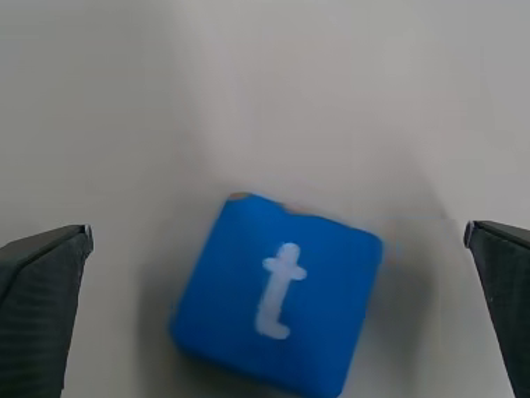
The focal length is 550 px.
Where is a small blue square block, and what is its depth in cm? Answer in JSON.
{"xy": [272, 305], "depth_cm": 9.5}
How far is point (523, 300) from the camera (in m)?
0.08
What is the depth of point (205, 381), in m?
0.10
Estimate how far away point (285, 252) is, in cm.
9.9
